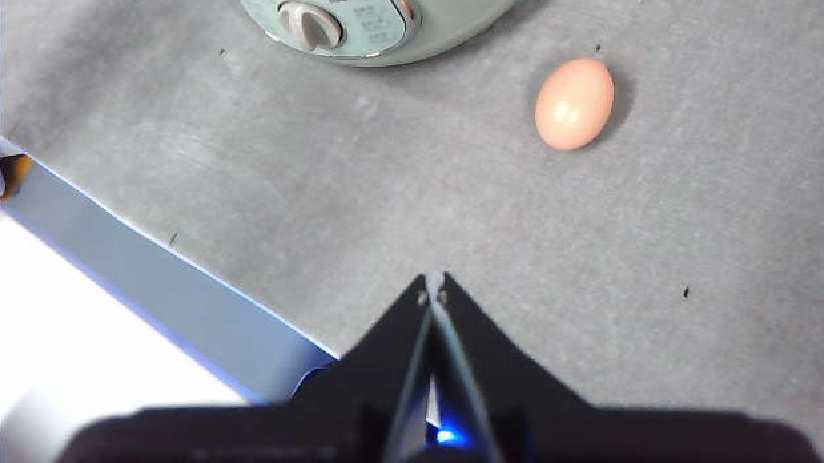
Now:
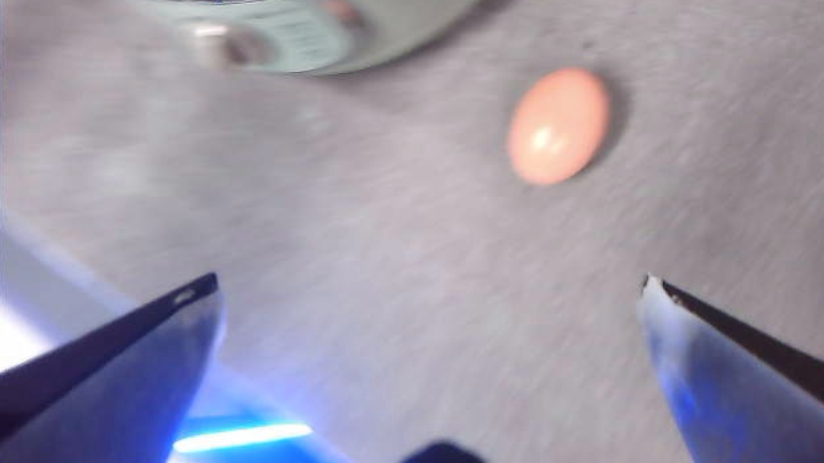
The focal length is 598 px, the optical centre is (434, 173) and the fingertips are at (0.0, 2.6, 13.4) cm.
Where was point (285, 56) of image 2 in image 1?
[355, 38]
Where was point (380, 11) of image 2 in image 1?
[431, 7]
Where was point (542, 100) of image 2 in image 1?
[562, 81]
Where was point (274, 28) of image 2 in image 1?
[349, 11]
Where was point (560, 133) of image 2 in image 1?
[576, 110]
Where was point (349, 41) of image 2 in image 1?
[407, 29]
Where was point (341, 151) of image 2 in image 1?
[389, 131]
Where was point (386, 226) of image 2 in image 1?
[428, 191]
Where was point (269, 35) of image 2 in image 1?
[344, 17]
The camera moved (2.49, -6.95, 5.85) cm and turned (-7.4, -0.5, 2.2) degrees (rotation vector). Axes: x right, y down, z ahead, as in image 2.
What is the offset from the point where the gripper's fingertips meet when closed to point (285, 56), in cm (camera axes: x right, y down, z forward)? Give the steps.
Match in image 1: (355, 38)
Lens distortion: small
With the camera's turn undone = (355, 38) rotated by (7.4, 0.5, -2.2) degrees = (351, -43)
Shift in y = -43 - 56 = -99 px
Pixels from centre = -43 - 173 = -216 px
Depth = (focal length * move down - pixels from centre * move ahead) / shift = (598 * (-6.95) - (-216) * 5.85) / (-99) = (-4156.1 - (-1263.6)) / (-99) = -2892.5 / (-99) = 29.2 cm
Right of the camera = (x - centre x) * depth / focal length = (285 - 434) * 29.2 / 598 = -7.3 cm
Down from the camera = (y - centre y) * depth / focal length = (56 - 173) * 29.2 / 598 = -5.7 cm
From the fingertips = (right, down, depth) - fingertips = (-7.3, -5.7, 29.2) - (0.0, 2.6, 13.4) = (-7.3, -8.3, 15.8) cm
If I closed now, would that point be between the fingertips? no
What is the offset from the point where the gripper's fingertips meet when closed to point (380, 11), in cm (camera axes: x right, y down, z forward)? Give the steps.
Match in image 1: (431, 7)
Lens distortion: small
With the camera's turn undone = (431, 7) rotated by (7.4, 0.5, -2.2) degrees = (428, -80)
Shift in y = -80 - 11 = -91 px
Pixels from centre = -80 - 173 = -253 px
Depth = (focal length * move down - pixels from centre * move ahead) / shift = (598 * (-6.95) - (-253) * 5.85) / (-91) = (-4156.1 - (-1480.05)) / (-91) = -2676.05 / (-91) = 29.4 cm
Right of the camera = (x - centre x) * depth / focal length = (380 - 434) * 29.4 / 598 = -2.7 cm
Down from the camera = (y - centre y) * depth / focal length = (11 - 173) * 29.4 / 598 = -8.0 cm
From the fingertips = (right, down, depth) - fingertips = (-2.7, -8.0, 29.4) - (0.0, 2.6, 13.4) = (-2.7, -10.6, 16.0) cm
If I closed now, would that point be between the fingertips? no
